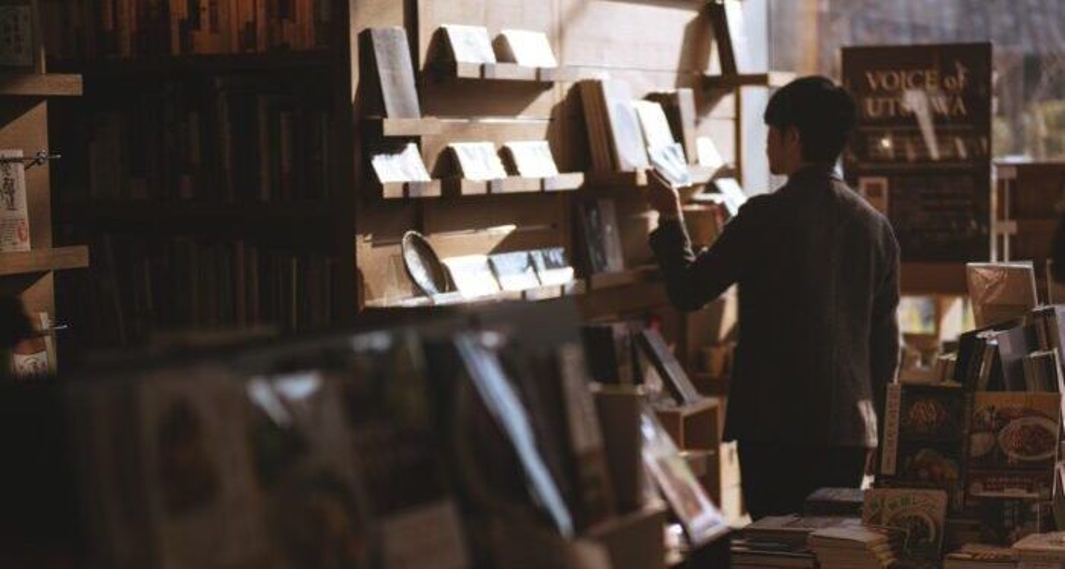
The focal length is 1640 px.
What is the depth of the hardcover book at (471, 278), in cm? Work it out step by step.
Edge pixels: (442, 260), (499, 291)
True size ≈ 19.3 cm
Size in pixels = sqrt((499 - 442)^2 + (291 - 260)^2) = 65 px
Depth = focal length * true size / size in pixels = 1640 * 19.3 / 65 = 487.0 cm
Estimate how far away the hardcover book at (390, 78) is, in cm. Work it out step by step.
Edge pixels: (390, 26), (390, 119)
True size ≈ 25.7 cm
Size in pixels = 119 - 26 = 93 px
Depth = focal length * true size / size in pixels = 1640 * 25.7 / 93 = 453.2 cm
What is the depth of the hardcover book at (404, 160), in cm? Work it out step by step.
Edge pixels: (370, 162), (424, 163)
True size ≈ 15.0 cm
Size in pixels = sqrt((424 - 370)^2 + (163 - 162)^2) = 54 px
Depth = focal length * true size / size in pixels = 1640 * 15.0 / 54 = 455.6 cm
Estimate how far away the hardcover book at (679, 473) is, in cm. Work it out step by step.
Edge pixels: (642, 412), (719, 537)
True size ≈ 21.3 cm
Size in pixels = sqrt((719 - 642)^2 + (537 - 412)^2) = 147 px
Depth = focal length * true size / size in pixels = 1640 * 21.3 / 147 = 237.6 cm
